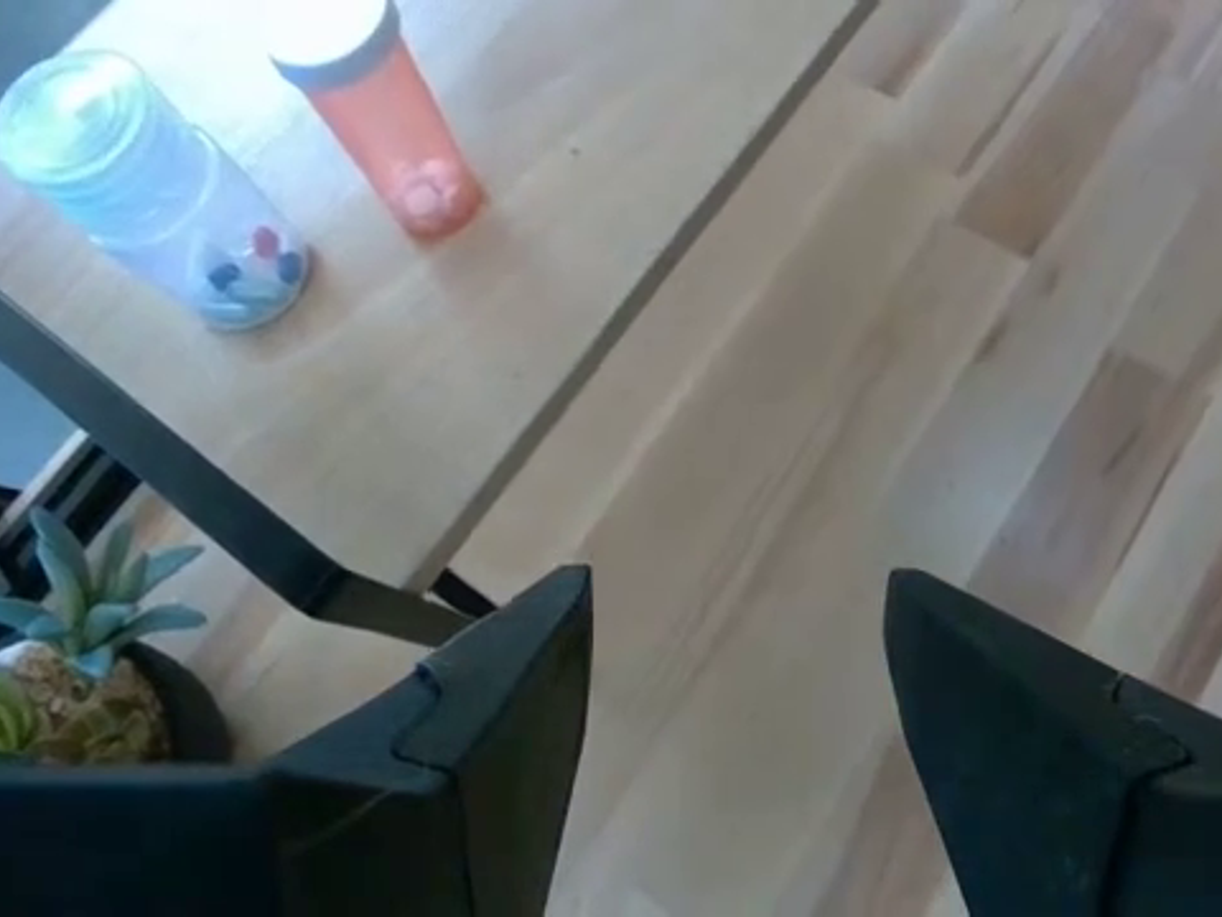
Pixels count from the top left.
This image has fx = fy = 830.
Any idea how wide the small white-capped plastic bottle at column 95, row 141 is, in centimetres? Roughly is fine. 3 centimetres
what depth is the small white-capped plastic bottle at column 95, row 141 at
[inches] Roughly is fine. 6 inches
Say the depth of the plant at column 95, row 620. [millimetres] 261 millimetres
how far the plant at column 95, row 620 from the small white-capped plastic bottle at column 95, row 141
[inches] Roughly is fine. 7 inches
